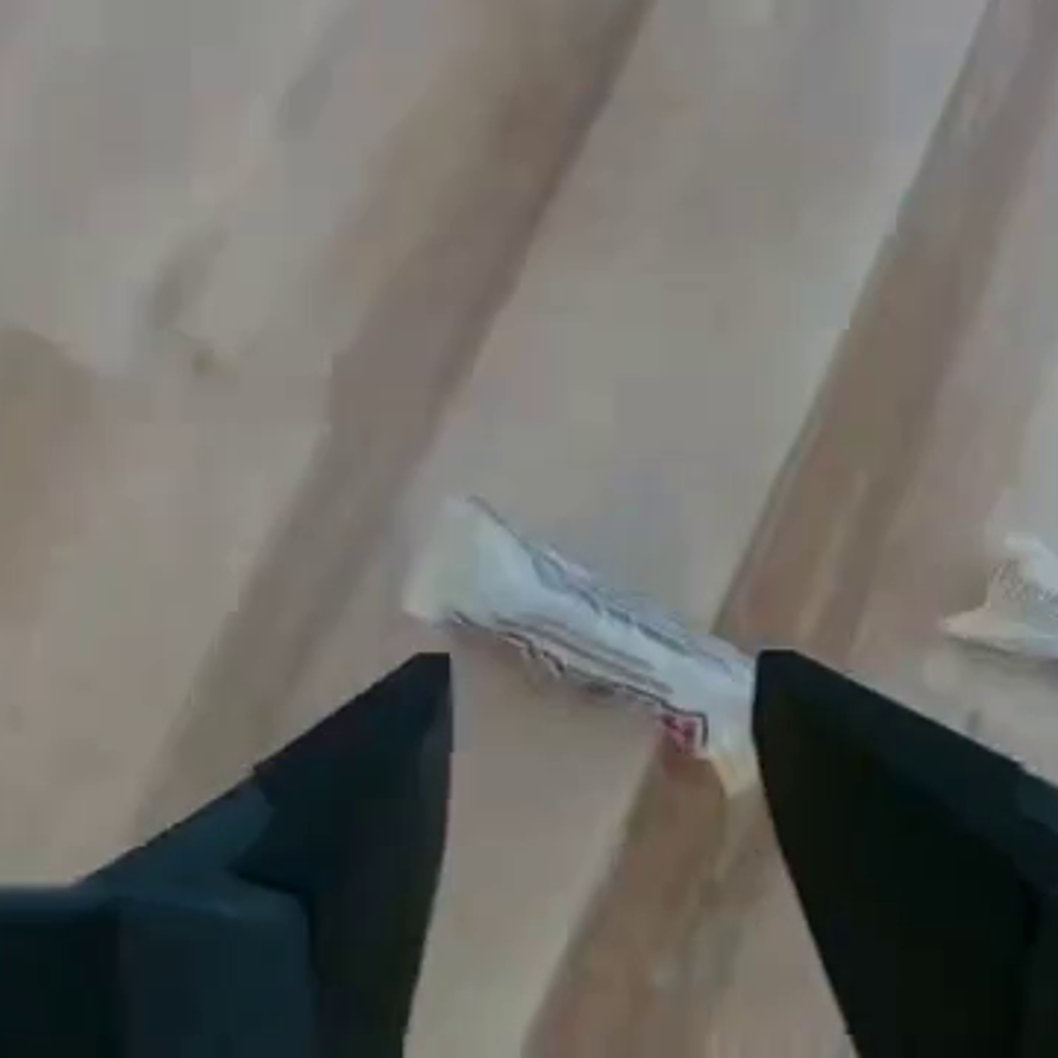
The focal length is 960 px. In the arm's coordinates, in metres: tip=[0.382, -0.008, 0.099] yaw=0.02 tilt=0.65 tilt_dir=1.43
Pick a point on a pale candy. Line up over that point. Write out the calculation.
Pale candy: pixel (583, 636)
Where the gripper would land: (520, 757)
Gap right in the picture ≈ 0.012 m
Gap up in the picture ≈ 0.025 m
Picture right, in the arm's axes = (cos(yaw), sin(yaw)) = (cos(0.02), sin(0.02)) = (1.000, 0.020)
Picture up, in the arm's axes = (-sin(yaw), cos(yaw)) = (-0.020, 1.000)
Move = gap right × picture right + gap up × picture up = 0.012 × (1.000, 0.020) + 0.025 × (-0.020, 1.000) = (0.011, 0.025) m
New position = tip + move = (0.382, -0.008) + (0.011, 0.025) = (0.393, 0.017) m
Distance to move = √(0.011² + 0.025²) = 0.027 m
Already lined up (within 0.02 m)? 0.027 ≥ 0.02, so no
